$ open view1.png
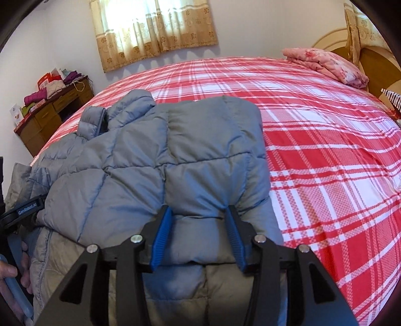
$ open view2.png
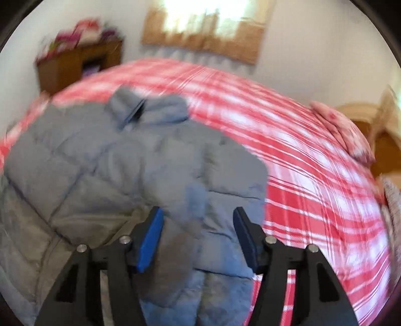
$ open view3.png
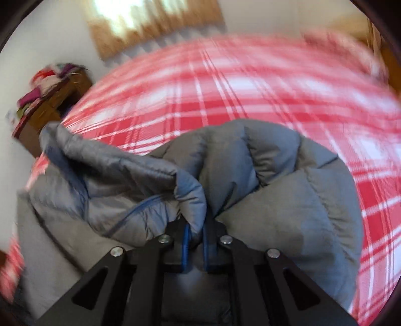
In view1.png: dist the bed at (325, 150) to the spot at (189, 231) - 7.8 in.
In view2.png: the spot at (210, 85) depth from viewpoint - 21.5 in.
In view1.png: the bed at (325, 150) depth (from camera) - 5.9 in.
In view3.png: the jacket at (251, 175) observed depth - 4.4 in.
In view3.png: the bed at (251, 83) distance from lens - 9.3 in.
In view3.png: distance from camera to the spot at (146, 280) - 1.9 in.
